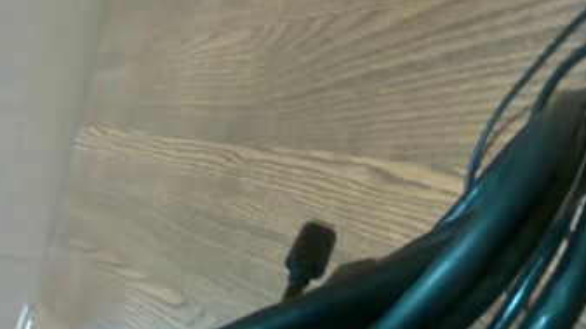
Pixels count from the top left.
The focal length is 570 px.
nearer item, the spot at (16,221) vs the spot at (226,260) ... spot at (226,260)
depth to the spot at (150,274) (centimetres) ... 66
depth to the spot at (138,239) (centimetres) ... 70
